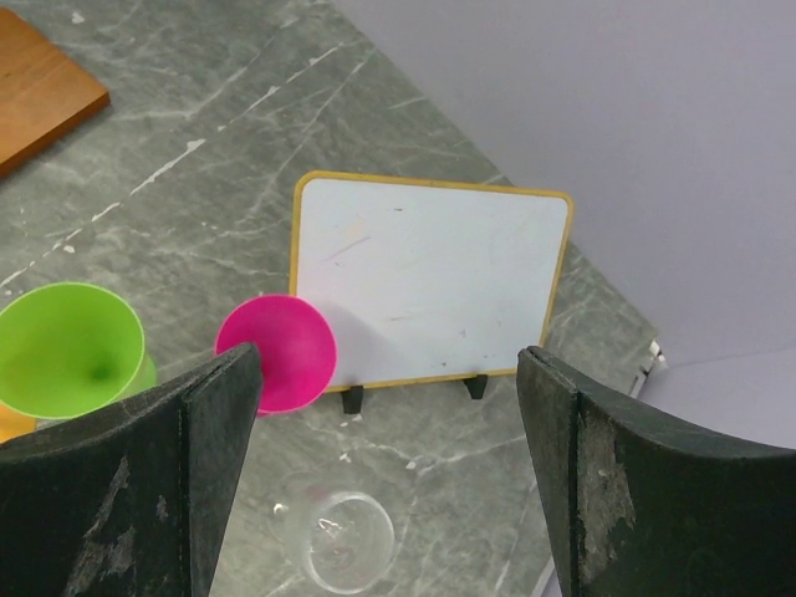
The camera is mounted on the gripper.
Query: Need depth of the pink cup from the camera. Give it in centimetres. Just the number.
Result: 40.5
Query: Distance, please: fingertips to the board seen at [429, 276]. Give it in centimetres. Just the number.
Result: 33.9
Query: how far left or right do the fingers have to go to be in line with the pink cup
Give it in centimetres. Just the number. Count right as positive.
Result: -9.3
